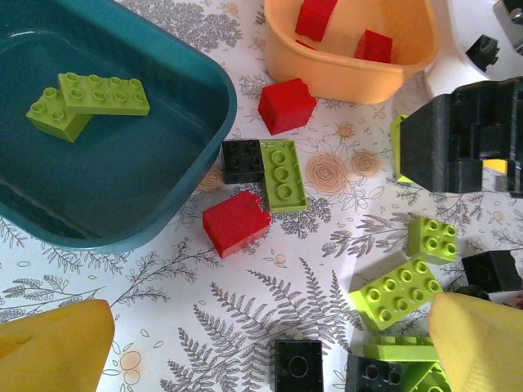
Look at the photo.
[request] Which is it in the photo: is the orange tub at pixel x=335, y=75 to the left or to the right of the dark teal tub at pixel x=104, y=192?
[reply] right
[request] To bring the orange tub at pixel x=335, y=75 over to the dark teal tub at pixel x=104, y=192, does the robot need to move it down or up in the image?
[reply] down
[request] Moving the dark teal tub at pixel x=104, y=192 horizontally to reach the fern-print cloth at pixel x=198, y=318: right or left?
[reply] right
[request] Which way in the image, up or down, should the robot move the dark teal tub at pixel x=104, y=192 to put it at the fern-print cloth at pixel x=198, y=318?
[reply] down
